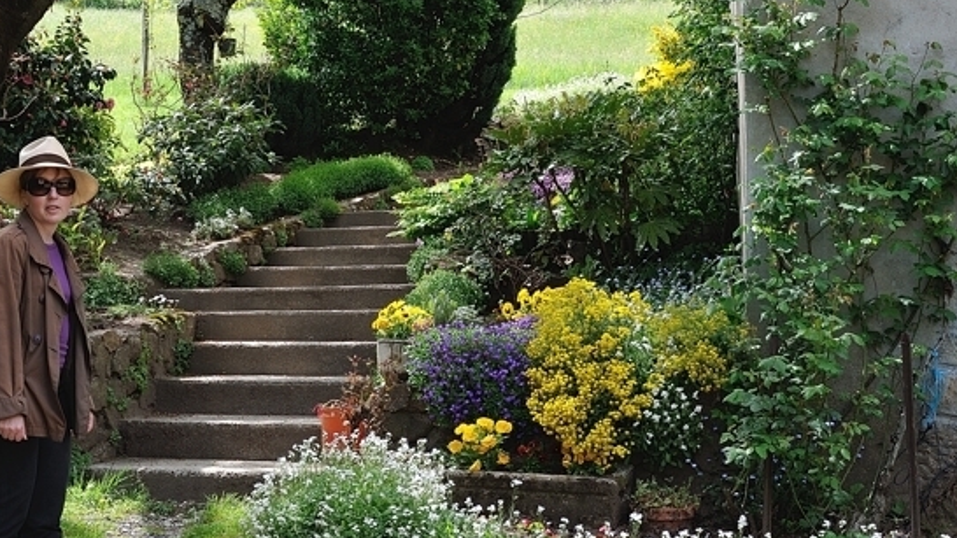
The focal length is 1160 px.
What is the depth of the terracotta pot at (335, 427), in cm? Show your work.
Edges: (331, 404), (331, 446)
Actual size ≈ 23.1 cm
Size in the image = 446 - 404 = 42 px
Distance = focal length · actual size / size in the image = 1160 · 23.1 / 42 = 638.0 cm
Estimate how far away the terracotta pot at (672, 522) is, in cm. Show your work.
Edges: (643, 521), (694, 521)
Actual size ≈ 23.9 cm
Size in the image = 694 - 643 = 51 px
Distance = focal length · actual size / size in the image = 1160 · 23.9 / 51 = 543.6 cm
